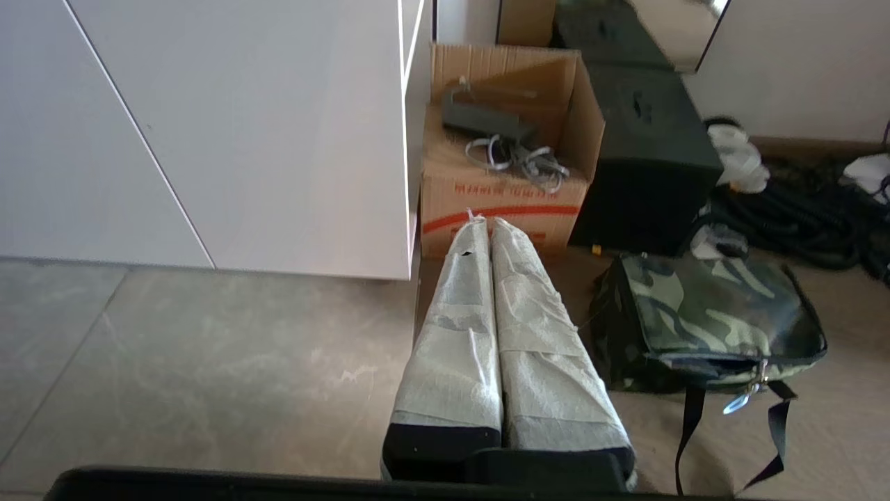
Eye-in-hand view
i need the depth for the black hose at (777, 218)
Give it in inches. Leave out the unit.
42.1

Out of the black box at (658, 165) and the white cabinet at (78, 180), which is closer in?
white cabinet

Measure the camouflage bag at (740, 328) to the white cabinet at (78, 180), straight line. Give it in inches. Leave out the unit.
41.4

